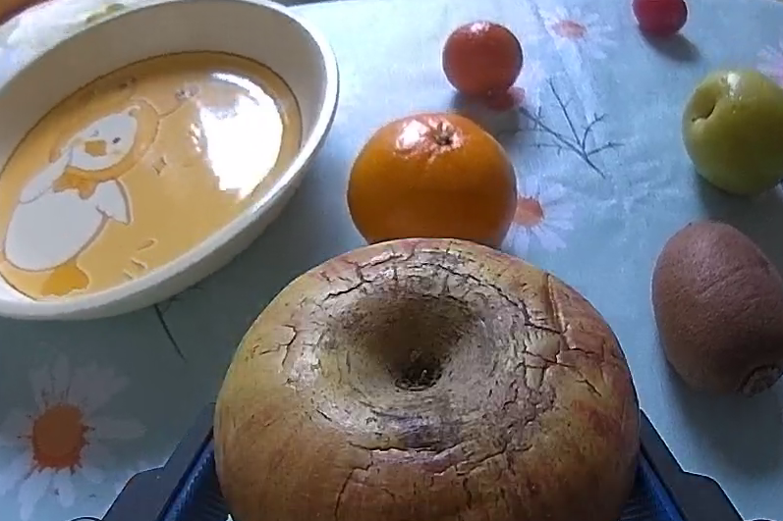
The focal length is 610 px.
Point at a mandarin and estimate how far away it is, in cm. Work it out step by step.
Position in the image: (432, 172)
Edges: (350, 176), (515, 181)
Size in the image = sqrt((515 - 350)^2 + (181 - 176)^2) = 165 px
Real size ≈ 5.5 cm
Depth = focal length * real size / size in the image = 610 * 5.5 / 165 = 20.3 cm
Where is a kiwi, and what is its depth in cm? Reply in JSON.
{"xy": [722, 305], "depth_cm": 17.4}
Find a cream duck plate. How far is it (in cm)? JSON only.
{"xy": [143, 150], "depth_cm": 26.1}
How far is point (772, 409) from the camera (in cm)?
18.6
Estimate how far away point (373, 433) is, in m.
0.078
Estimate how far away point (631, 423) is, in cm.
8.8
